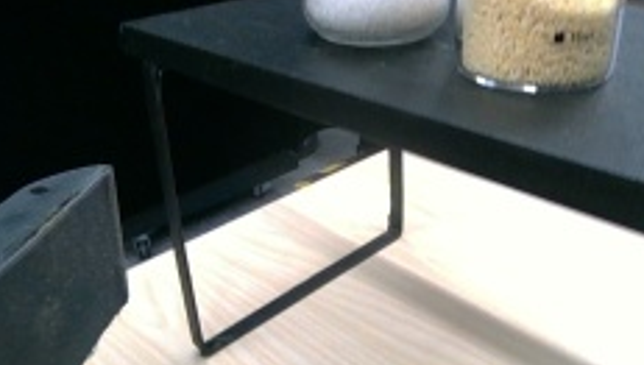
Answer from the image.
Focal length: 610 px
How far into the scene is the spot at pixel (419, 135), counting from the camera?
approximately 197 mm
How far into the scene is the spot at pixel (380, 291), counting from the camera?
approximately 461 mm
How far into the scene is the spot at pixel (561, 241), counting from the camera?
approximately 505 mm
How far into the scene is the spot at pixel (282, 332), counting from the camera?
approximately 427 mm
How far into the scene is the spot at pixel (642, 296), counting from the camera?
approximately 439 mm
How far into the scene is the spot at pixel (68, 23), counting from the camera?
approximately 931 mm
